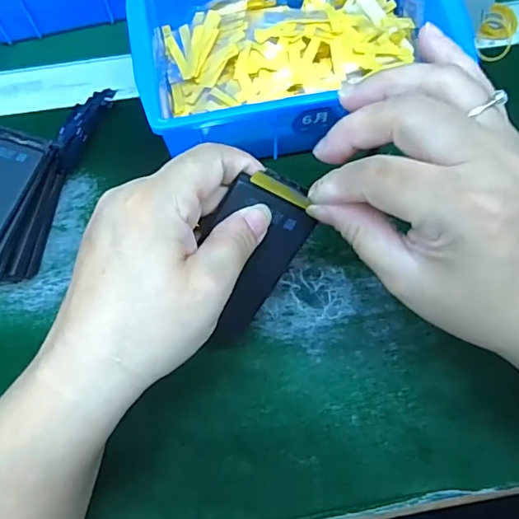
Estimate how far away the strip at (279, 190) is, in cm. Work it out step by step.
Edge pixels: (252, 174), (308, 205)
Real span ≈ 2.9 cm
Span in the image = √((308 − 252)² + (205 − 174)²) = 64 px
Focal length ≈ 490 px
Depth = focal length × real span / span in the image = 490 × 2.9 / 64 = 22.2 cm
